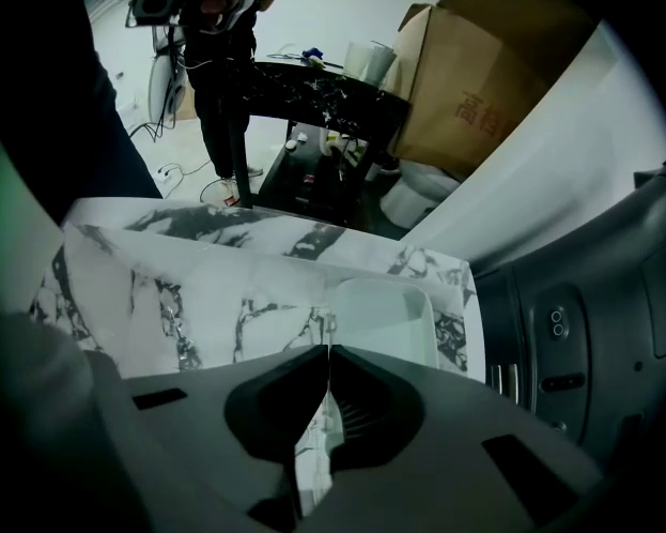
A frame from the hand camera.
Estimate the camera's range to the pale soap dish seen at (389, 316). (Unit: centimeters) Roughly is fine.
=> Close to 14 centimeters.
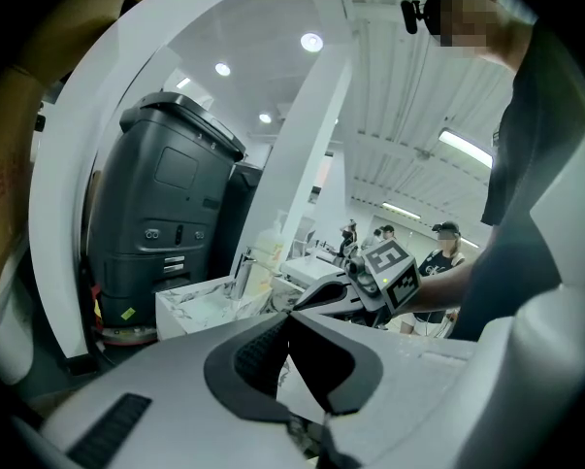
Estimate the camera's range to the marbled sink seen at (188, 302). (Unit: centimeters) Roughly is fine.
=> Close to 30 centimeters.
